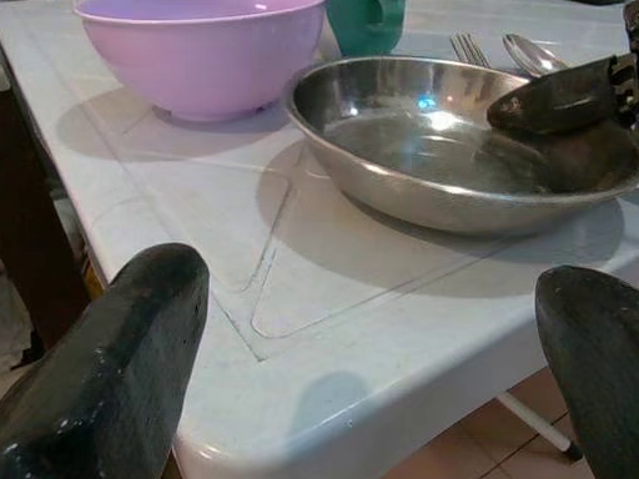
1. quick q: the point at (488, 131) farther from cam than the point at (255, 285)?
A: No
B: Yes
B
2. Checking: how far is the point at (442, 287) from my camera right now?
A: 112 millimetres
B: 178 millimetres
B
3. Need to know how much deeper the point at (39, 125) is than the point at (330, 399).
A: 178 millimetres
B: 704 millimetres
C: 354 millimetres
D: 1402 millimetres
A
4. What is the depth value of the point at (632, 382)?
A: 48 millimetres
B: 134 millimetres
C: 67 millimetres
D: 95 millimetres
C
5. Does the gap between the lens and the point at (386, 145) exceed 500 millimetres?
A: Yes
B: No
B
6. How far off is the point at (39, 125) from the point at (386, 145)?
A: 213 millimetres
B: 109 millimetres
C: 56 millimetres
A
